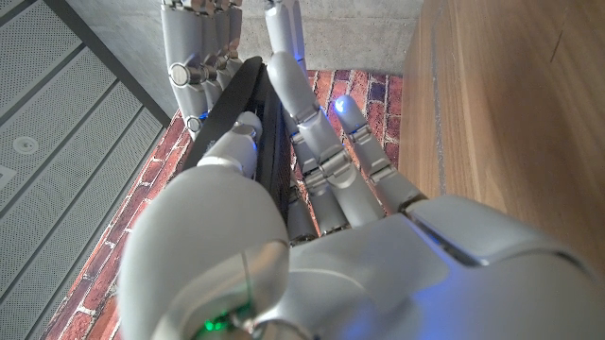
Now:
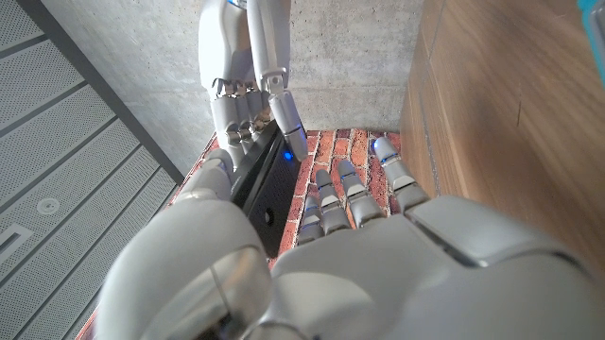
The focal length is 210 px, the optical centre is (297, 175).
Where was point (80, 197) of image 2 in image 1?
[60, 137]
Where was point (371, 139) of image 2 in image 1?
[371, 82]
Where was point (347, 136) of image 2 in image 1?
[346, 78]
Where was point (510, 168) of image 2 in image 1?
[530, 112]
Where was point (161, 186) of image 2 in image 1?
[146, 129]
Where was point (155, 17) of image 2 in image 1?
out of view
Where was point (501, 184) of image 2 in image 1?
[514, 130]
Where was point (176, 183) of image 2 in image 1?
[162, 126]
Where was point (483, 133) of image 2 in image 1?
[504, 73]
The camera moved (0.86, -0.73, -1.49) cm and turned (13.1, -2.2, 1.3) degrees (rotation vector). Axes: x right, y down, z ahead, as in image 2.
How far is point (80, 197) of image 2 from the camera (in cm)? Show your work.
In image 1: (60, 137)
Lens distortion: small
Without the rotation = (60, 137) rotated by (-13.1, 2.2, -1.3) degrees = (80, 191)
Disparity in y = 191 − 197 = -6 px, too small to triangulate
Depth ≈ 110.7 cm
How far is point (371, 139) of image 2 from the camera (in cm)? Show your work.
In image 1: (371, 82)
Lens distortion: small, but non-square pixels can throw off triangulation
Depth ≈ 86.5 cm
